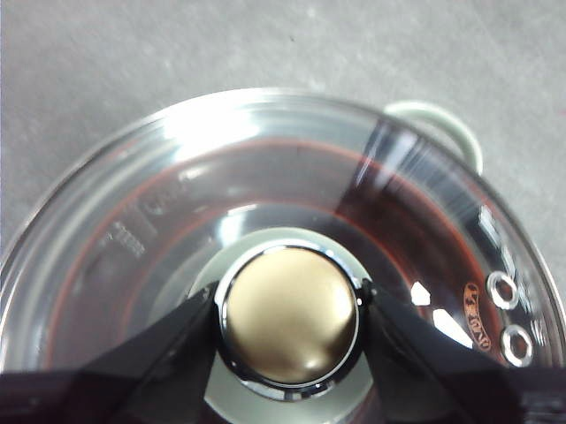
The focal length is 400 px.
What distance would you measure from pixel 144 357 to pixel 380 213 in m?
0.18

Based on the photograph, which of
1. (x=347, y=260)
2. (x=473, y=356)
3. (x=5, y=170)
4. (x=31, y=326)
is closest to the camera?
(x=473, y=356)

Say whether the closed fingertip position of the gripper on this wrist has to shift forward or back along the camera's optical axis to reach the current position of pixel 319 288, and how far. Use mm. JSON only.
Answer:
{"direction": "back", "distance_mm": 23}

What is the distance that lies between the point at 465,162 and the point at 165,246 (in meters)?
0.17

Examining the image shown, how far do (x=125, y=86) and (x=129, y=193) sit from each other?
21.6 cm

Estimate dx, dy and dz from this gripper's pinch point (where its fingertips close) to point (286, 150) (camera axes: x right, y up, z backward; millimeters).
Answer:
(-2, 62, -94)

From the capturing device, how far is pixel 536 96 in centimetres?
40.0

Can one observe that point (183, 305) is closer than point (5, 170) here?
Yes

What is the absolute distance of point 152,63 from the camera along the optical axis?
0.39 meters

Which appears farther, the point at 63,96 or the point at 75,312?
the point at 63,96

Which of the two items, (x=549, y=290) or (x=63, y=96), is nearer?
(x=549, y=290)

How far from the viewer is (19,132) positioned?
0.36m

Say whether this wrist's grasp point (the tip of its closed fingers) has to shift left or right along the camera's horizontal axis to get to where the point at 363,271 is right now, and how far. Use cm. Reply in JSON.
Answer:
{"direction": "right", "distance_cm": 2.4}

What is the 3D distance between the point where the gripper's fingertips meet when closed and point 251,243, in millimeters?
22

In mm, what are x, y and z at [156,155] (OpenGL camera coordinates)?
(-69, 30, -211)

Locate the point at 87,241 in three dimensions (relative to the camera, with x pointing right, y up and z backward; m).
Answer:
(-0.097, -0.014, -0.195)

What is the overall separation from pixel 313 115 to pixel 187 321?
15.4cm

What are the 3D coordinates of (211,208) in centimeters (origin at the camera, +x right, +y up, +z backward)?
(-4.5, 0.2, -23.4)

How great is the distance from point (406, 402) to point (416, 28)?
1.395 feet

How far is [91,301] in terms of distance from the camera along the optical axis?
0.20 m

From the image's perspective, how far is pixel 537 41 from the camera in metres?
0.43

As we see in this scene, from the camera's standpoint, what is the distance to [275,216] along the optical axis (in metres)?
0.24

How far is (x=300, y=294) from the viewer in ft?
0.36

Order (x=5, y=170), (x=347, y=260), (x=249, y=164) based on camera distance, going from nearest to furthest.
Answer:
(x=347, y=260) → (x=249, y=164) → (x=5, y=170)

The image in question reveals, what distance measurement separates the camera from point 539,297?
18.6 centimetres

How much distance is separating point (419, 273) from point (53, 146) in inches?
12.59

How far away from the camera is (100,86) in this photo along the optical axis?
1.238 feet
